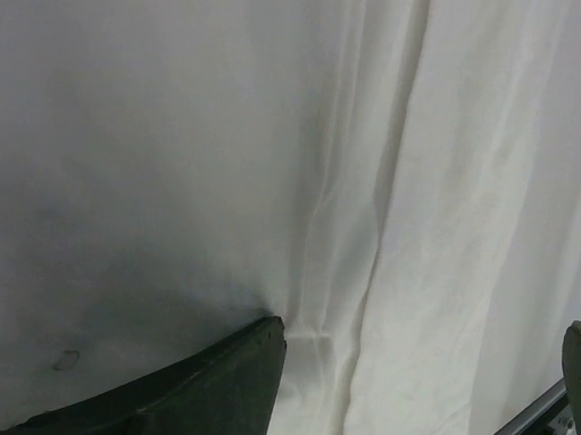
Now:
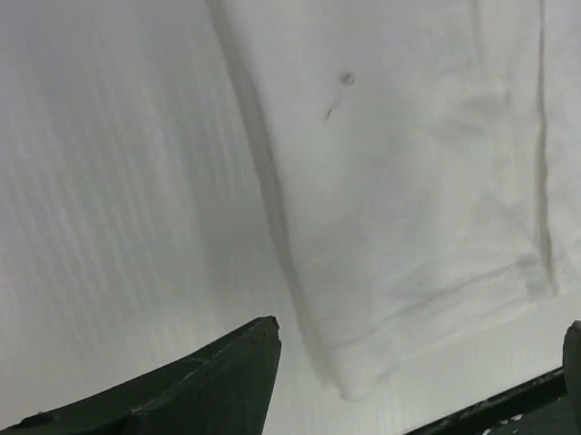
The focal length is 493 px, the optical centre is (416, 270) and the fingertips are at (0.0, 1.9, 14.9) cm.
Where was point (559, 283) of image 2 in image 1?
out of view
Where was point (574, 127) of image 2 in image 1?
[388, 346]
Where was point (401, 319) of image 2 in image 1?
out of view
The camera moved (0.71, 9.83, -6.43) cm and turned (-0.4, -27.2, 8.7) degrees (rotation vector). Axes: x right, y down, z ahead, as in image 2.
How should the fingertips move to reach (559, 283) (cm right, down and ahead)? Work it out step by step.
Same point in image 1: out of view, so can't triangulate
Estimated depth ≈ 27.5 cm
Right of the camera = (x - centre x) · depth / focal length = (559 - 416) · 27.5 / 493 = 8.0 cm
Down from the camera = (y - centre y) · depth / focal length = (283 - 270) · 27.5 / 493 = 0.7 cm
Offset = (right, down, depth) - fingertips = (8.0, 0.7, 27.5) - (0.0, 1.9, 14.9) = (8.0, -1.2, 12.6) cm
Between the fingers? no
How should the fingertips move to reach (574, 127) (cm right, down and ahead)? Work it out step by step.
Same point in image 1: (388, 346)
Lens distortion: small
Without the rotation = (388, 346) rotated by (0.4, 27.2, -8.7) degrees = (647, 334)
Disparity in y = 334 - 127 = 207 px
Pixels from centre = 334 - 270 = 64 px
Depth = (focal length · move down - pixels from centre · move ahead) / disparity = (493 · 9.83 - 64 · (-6.43)) / 207 = (4846.19 - (-411.52)) / 207 = 5257.71 / 207 = 25.4 cm
Right of the camera = (x - centre x) · depth / focal length = (574 - 416) · 25.4 / 493 = 8.1 cm
Down from the camera = (y - centre y) · depth / focal length = (127 - 270) · 25.4 / 493 = -7.4 cm
Offset = (right, down, depth) - fingertips = (8.1, -7.4, 25.4) - (0.0, 1.9, 14.9) = (8.1, -9.3, 10.5) cm
Between the fingers? no
